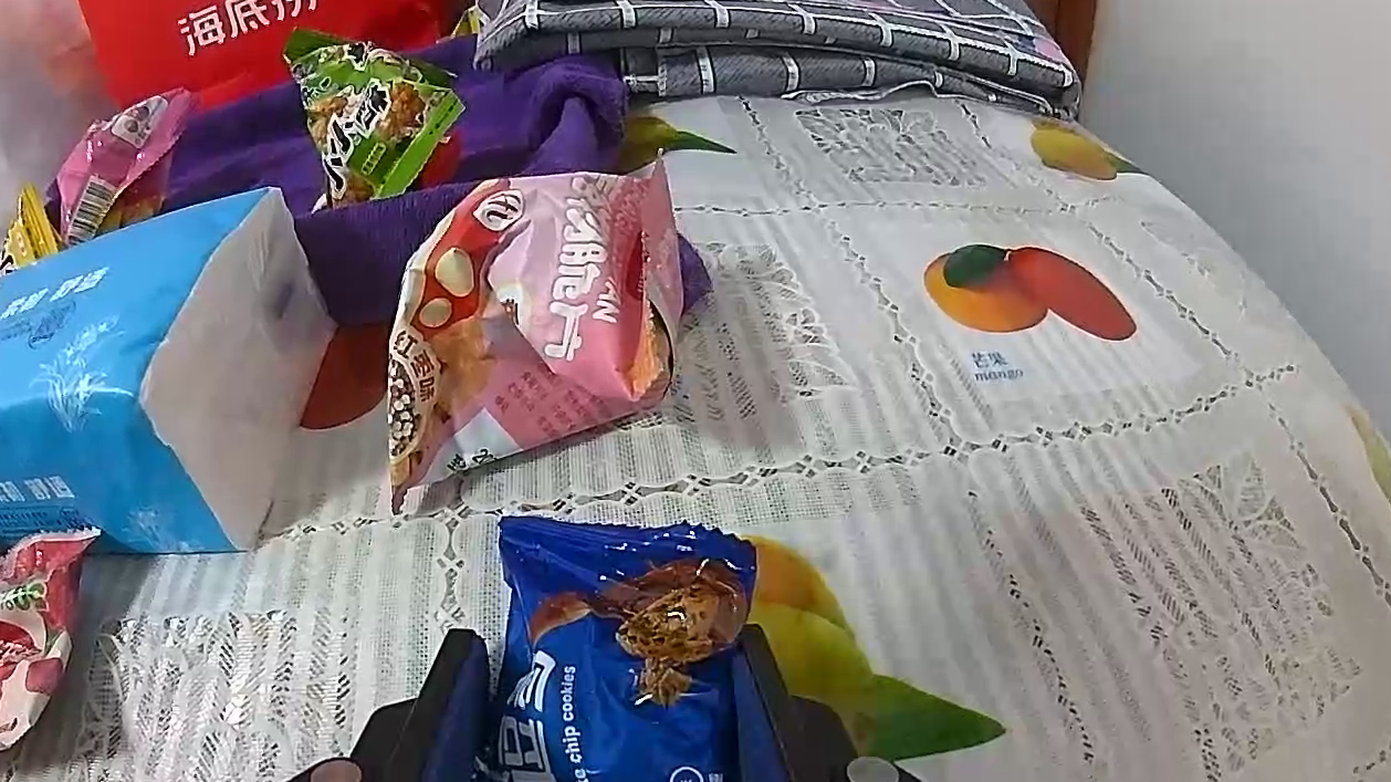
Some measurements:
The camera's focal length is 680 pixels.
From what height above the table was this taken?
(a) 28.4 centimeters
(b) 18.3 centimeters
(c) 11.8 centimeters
c
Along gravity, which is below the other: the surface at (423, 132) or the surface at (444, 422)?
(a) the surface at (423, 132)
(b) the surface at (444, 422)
b
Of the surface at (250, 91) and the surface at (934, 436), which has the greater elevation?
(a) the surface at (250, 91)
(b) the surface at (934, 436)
a
